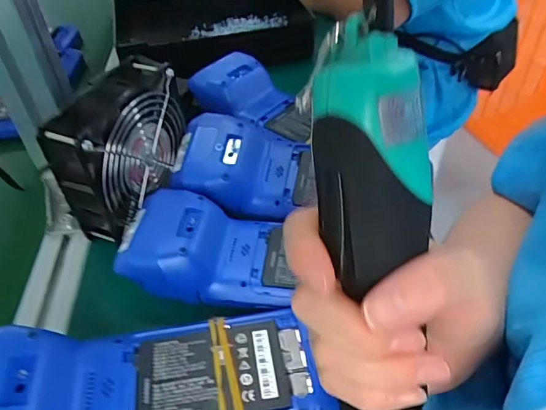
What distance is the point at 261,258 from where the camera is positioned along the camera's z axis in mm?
352

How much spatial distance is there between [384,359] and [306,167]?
0.835 ft

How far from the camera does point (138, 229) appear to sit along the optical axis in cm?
34.0

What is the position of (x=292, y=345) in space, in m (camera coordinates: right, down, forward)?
(0.013, 0.093, 0.298)

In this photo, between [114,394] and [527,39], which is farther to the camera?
[527,39]

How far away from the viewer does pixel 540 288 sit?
8.40 inches

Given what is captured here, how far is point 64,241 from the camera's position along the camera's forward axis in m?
0.402

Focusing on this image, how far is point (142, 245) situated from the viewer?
330 mm

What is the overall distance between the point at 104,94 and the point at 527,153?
1.047ft

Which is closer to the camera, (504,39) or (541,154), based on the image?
(541,154)

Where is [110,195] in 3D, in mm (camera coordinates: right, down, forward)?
(-124, -7, 345)

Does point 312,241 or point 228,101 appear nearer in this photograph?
point 312,241

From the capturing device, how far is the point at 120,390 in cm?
27.0

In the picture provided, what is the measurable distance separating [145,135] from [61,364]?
0.183 m

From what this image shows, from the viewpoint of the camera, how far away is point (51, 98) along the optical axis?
34.8 centimetres

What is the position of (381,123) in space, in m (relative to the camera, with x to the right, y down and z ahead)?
(0.036, -0.027, 0.151)

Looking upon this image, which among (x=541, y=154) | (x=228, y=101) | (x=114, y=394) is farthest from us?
(x=228, y=101)

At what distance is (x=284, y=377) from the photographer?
281 mm

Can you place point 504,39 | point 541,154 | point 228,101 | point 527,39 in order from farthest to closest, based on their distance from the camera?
point 527,39 → point 504,39 → point 228,101 → point 541,154

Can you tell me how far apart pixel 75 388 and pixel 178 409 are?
0.202 feet

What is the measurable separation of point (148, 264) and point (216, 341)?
0.076 metres

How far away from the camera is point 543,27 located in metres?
1.249
